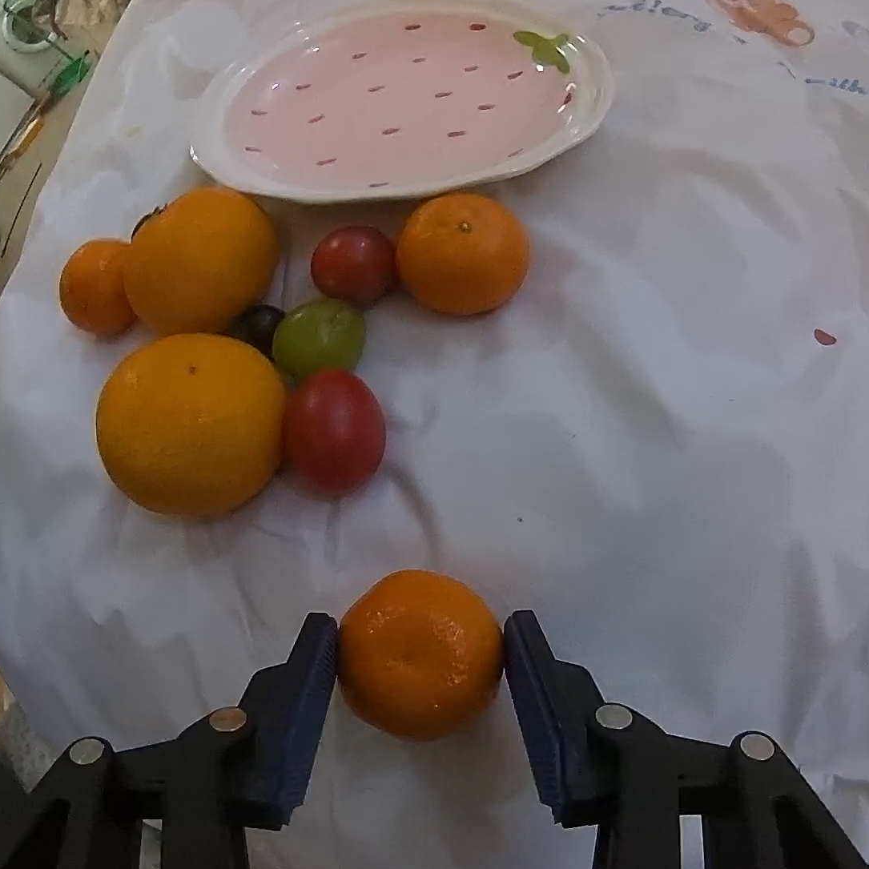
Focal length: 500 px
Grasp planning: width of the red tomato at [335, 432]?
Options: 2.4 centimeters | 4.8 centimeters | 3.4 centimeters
3.4 centimeters

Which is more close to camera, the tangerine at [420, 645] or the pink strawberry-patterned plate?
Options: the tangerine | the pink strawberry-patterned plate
the tangerine

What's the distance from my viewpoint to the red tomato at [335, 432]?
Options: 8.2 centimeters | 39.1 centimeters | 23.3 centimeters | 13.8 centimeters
13.8 centimeters

